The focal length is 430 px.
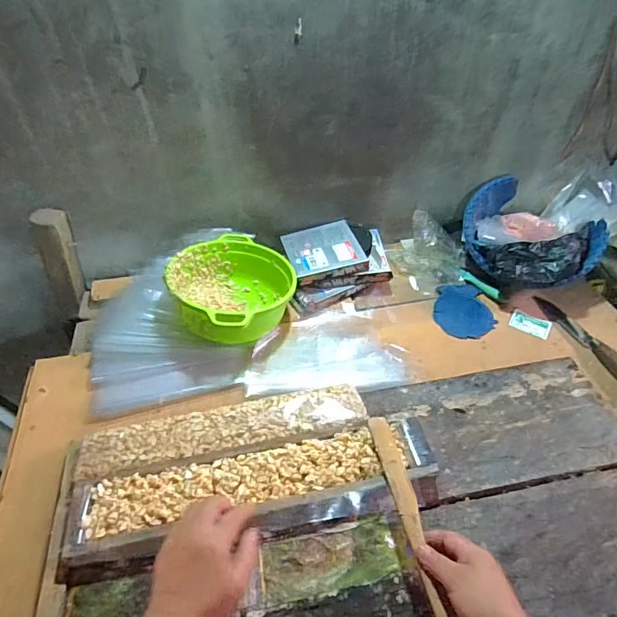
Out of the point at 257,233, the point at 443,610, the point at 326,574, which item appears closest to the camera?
the point at 443,610

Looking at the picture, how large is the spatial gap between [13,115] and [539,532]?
0.897 meters

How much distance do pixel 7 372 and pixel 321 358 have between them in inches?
30.87

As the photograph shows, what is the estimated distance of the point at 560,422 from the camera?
602mm

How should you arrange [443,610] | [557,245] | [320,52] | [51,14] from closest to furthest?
[443,610] → [51,14] → [320,52] → [557,245]

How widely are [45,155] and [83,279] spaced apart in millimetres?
247

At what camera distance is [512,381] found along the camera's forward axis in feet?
2.142

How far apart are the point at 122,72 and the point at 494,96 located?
60.0cm

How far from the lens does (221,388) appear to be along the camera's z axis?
0.681 m

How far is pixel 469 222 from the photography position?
2.747 feet

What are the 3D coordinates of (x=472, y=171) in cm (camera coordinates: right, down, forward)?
(32.5, -27.0, 85.3)

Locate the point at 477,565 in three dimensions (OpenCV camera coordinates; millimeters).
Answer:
(157, 238, 399)

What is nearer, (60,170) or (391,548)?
(391,548)

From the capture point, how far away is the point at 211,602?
378 millimetres

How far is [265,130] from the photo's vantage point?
27.87 inches

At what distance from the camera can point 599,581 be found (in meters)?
0.468

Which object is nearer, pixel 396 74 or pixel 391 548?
pixel 391 548

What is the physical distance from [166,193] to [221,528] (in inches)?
22.17

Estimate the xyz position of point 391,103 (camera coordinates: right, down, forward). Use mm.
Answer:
(139, -341, 716)

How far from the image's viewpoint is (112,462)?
53.0 cm

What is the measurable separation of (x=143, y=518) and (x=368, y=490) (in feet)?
0.844

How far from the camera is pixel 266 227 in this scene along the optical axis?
0.859m

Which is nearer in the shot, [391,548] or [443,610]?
[443,610]
